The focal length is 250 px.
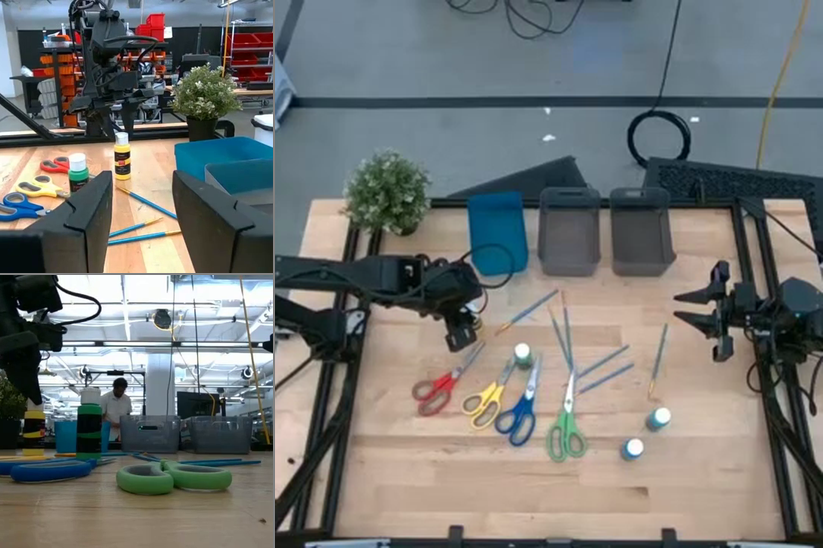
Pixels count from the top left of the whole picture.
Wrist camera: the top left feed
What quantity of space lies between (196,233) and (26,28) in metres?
5.18

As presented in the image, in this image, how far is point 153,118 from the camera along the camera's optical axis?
8.066 feet

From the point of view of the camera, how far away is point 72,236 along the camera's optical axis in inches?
1.95

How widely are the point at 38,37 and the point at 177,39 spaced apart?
8.264 feet

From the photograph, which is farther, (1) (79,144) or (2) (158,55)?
(2) (158,55)

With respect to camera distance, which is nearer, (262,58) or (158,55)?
(158,55)

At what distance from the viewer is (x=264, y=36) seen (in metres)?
4.24

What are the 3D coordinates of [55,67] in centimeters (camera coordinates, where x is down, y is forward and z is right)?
(-71.9, 249.4, -84.1)

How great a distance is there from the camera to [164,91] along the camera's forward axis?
2351mm

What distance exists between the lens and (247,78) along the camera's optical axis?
3817mm

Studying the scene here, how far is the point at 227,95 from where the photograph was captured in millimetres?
632

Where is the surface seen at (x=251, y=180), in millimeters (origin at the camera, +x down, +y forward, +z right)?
(81, 462, 208)

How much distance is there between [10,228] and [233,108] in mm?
573

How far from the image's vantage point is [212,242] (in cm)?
7.2

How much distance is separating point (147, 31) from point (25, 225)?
214.0 centimetres

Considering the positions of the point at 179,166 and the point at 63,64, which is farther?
the point at 63,64

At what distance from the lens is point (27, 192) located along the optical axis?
0.45 m
